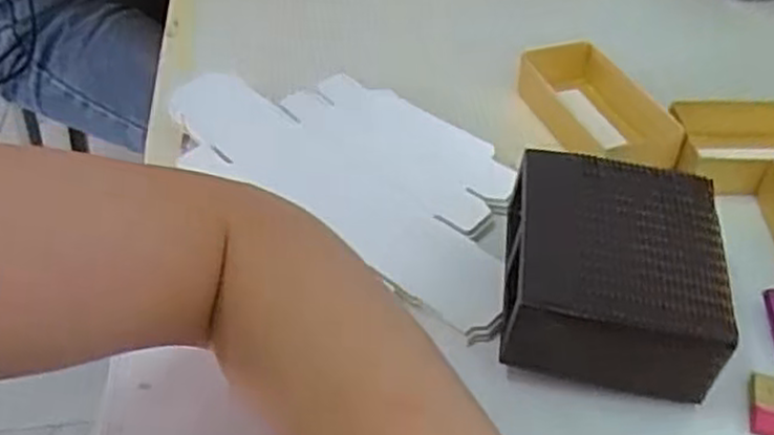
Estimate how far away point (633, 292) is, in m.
0.362
